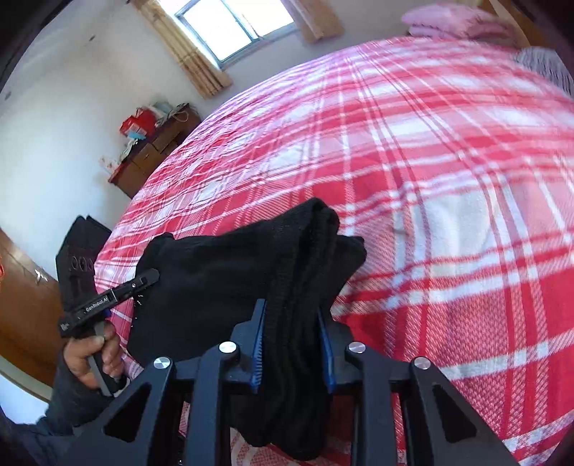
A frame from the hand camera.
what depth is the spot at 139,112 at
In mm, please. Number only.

1804

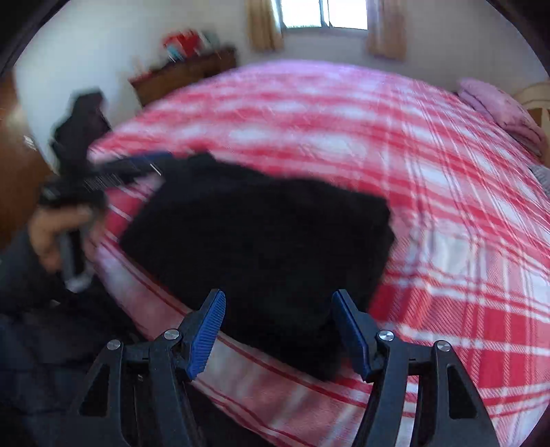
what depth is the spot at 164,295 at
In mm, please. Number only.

185

